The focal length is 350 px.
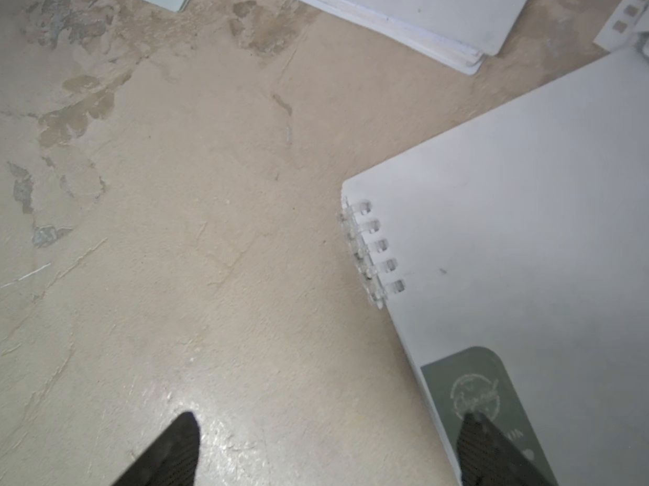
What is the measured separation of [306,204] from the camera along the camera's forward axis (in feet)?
0.61

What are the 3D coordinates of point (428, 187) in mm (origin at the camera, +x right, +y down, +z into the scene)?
(51, -25, 173)

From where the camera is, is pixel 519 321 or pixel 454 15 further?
pixel 454 15

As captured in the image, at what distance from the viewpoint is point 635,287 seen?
14.7 cm

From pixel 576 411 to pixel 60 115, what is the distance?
12.78 inches

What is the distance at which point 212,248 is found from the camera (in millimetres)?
193

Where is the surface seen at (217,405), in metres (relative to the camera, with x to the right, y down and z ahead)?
(-0.053, 0.075, 0.176)

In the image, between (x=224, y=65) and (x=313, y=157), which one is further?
(x=224, y=65)

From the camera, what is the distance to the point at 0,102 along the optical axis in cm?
24.7

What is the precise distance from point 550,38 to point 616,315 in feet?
0.42

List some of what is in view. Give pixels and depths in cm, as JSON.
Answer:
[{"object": "dark label", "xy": [474, 392], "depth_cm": 15.0}, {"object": "small notebook", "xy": [593, 257], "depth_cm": 15.3}]

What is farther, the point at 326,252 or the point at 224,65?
the point at 224,65

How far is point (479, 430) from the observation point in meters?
0.09

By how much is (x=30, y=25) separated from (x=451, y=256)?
0.33m

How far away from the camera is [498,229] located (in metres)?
0.16

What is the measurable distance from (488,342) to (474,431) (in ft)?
0.24

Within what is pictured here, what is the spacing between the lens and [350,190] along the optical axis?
0.18m

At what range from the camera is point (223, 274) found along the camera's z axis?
0.19 meters
